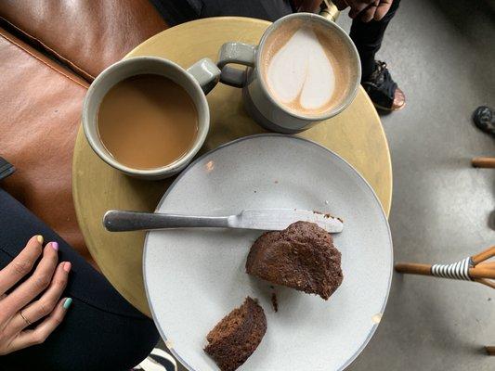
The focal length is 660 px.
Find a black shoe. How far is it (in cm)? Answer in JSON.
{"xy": [384, 89], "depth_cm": 105.5}
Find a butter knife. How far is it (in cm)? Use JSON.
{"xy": [218, 222], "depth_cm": 59.5}
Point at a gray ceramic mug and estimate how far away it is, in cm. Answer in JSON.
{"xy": [260, 89], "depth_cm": 56.5}
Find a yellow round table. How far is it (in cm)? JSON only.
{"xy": [226, 128], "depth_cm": 64.5}
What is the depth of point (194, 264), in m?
0.597
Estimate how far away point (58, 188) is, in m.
0.702
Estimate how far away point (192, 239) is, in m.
0.596
